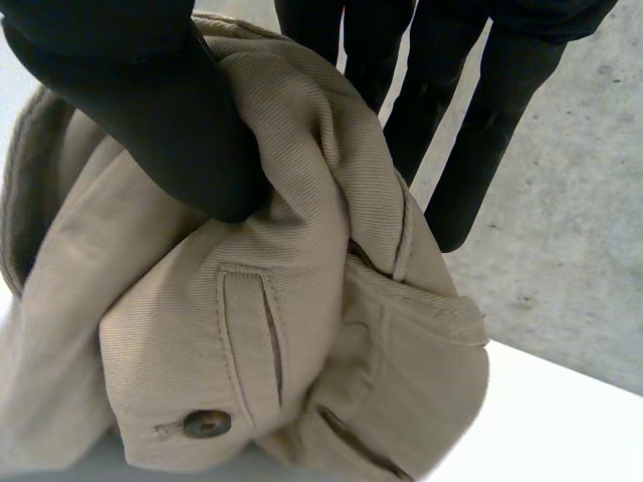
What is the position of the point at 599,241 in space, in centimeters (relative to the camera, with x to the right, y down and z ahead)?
(37.8, 0.5, 52.7)

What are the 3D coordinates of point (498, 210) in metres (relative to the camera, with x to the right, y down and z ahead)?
(0.264, -0.040, 0.576)

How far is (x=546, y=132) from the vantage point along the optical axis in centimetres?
53.8

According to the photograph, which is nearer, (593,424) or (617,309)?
(593,424)

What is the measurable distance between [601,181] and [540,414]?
311 mm

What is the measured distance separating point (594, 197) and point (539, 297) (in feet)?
0.509

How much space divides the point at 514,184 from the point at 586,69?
16.7 centimetres

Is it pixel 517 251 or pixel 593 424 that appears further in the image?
pixel 517 251

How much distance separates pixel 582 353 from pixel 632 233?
0.178 m

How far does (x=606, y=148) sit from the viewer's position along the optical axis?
51.2 cm

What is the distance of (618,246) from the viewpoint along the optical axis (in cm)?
51.9

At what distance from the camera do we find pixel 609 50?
0.499m

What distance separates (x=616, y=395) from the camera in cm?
51.6

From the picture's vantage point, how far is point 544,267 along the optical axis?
559 millimetres

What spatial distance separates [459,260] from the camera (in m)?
0.606

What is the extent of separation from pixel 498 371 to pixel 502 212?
0.222 metres

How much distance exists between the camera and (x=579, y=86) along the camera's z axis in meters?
0.516

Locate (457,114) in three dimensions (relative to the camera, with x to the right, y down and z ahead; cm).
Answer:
(20.9, -18.4, 58.9)

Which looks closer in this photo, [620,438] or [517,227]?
[620,438]

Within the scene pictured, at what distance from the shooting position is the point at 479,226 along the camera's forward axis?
0.589 m

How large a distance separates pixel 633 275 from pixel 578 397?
0.177 m
